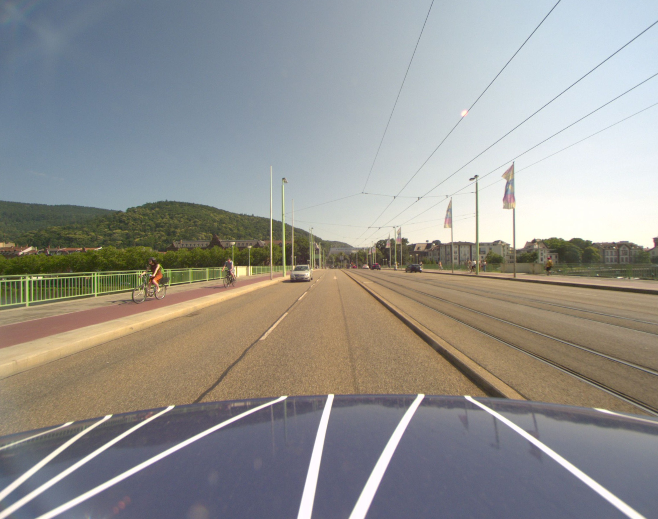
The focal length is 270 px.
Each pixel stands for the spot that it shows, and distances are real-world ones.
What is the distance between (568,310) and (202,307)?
478 inches

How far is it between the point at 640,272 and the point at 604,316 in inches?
646

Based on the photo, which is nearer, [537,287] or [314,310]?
[314,310]

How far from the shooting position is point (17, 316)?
791 centimetres

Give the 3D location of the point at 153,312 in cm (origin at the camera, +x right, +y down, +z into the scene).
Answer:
(-564, 170, 861)

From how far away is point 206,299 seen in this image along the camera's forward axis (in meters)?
11.6

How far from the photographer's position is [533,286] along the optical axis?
17.2 metres

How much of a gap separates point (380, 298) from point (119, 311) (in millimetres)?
9333

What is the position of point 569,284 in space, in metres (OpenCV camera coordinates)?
(15.23, 1.60, 16.69)

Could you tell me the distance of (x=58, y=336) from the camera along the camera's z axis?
5816 mm

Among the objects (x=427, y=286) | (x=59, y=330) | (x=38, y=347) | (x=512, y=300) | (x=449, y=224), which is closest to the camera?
(x=38, y=347)

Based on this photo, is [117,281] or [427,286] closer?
[117,281]

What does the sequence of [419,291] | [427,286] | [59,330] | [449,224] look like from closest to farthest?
[59,330] → [419,291] → [427,286] → [449,224]

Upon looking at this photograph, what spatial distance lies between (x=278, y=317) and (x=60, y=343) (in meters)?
4.87

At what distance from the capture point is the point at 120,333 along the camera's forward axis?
6088 millimetres

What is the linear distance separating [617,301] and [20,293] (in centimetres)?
2158

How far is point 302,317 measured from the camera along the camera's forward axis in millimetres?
8320

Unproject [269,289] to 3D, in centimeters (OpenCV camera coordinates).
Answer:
(-391, 198, 1765)

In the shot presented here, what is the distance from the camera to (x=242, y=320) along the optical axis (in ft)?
26.5

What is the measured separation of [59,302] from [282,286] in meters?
12.1

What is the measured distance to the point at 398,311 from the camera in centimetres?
824

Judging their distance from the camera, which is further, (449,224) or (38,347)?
(449,224)

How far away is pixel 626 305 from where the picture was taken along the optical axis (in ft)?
31.2
